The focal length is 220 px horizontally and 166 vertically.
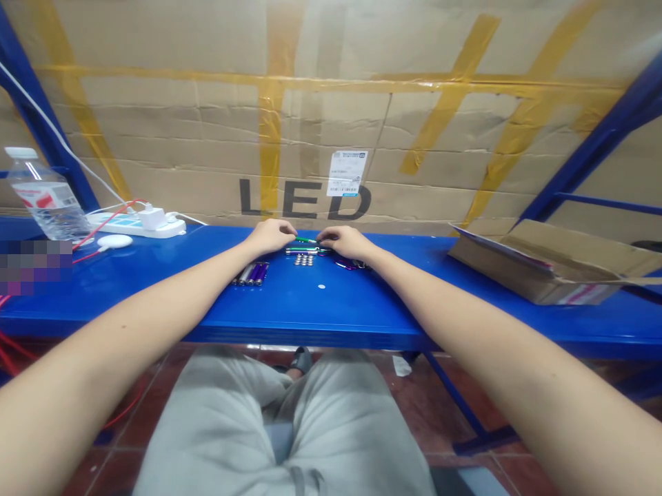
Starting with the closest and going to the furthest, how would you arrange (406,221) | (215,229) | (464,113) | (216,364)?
(216,364) < (464,113) < (215,229) < (406,221)

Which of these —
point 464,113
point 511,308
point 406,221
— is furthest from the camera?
point 406,221

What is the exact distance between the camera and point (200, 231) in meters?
0.526

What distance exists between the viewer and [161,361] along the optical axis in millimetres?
876

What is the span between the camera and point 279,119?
16.70 inches

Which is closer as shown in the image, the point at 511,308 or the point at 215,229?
the point at 511,308

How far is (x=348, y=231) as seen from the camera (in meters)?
0.428

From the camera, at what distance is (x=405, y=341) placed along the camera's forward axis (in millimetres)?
533

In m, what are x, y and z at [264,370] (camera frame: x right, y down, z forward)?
(-0.203, 0.493, 0.632)

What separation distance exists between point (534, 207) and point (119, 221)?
102.5cm

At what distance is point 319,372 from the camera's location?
0.537 meters

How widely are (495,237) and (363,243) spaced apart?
34.5cm

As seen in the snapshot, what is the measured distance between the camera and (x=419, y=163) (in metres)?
0.535

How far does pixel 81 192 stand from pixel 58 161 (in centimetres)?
8.7

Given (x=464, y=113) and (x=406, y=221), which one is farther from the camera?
(x=406, y=221)

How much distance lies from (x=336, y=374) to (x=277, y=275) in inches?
13.83

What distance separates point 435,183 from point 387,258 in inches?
13.31

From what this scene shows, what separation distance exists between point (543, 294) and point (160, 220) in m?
0.711

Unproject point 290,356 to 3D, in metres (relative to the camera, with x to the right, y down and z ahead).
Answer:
(-0.194, 0.679, 1.002)

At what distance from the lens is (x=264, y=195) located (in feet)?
1.736

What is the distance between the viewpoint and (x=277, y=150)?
0.459 m

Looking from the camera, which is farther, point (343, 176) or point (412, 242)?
point (412, 242)

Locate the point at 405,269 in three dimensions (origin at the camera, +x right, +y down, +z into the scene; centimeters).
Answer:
(10.7, 4.3, 35.4)
